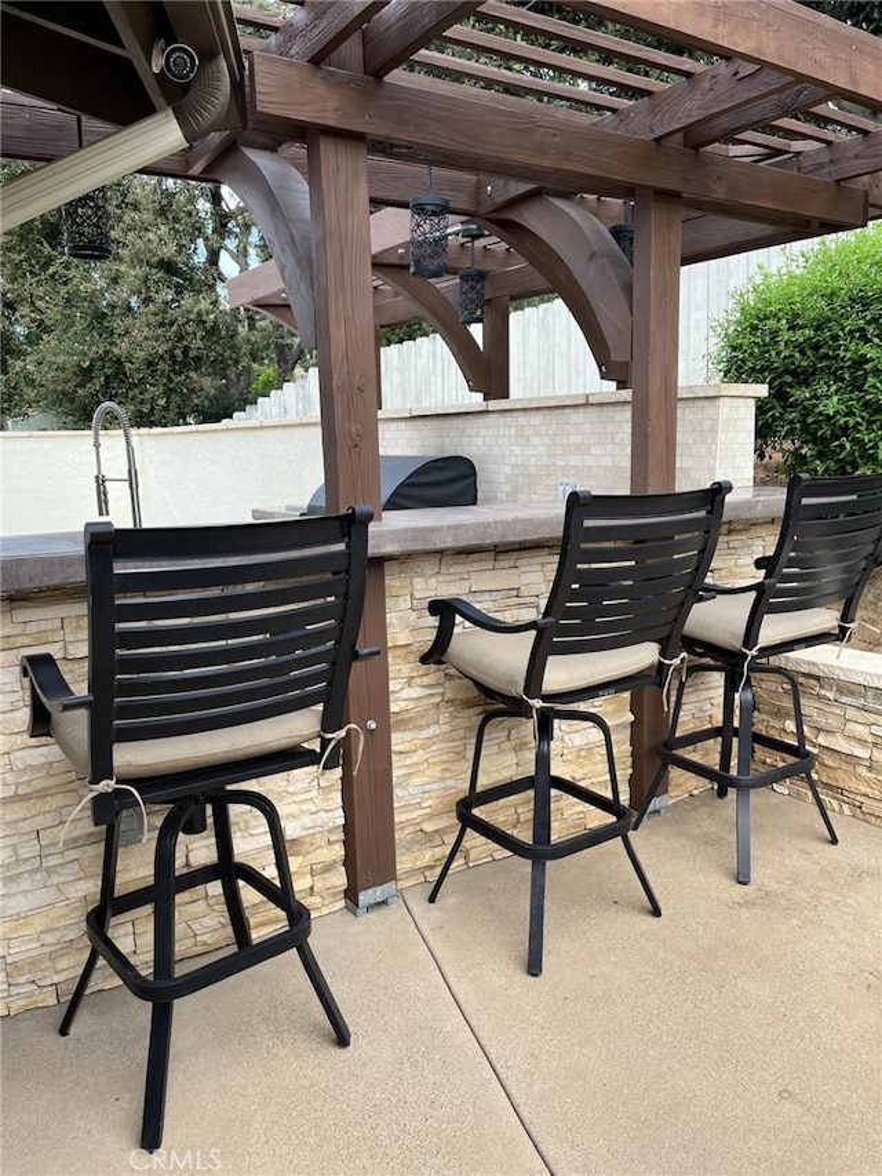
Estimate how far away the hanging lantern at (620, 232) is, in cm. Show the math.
Opposite edges: (628, 201), (628, 262)
Physical span ≈ 27.3 cm
Apparent span = 262 − 201 = 61 px
Focal length ≈ 850 px
Distance = focal length × physical span ÷ apparent span = 850 × 27.3 ÷ 61 = 380.4 cm
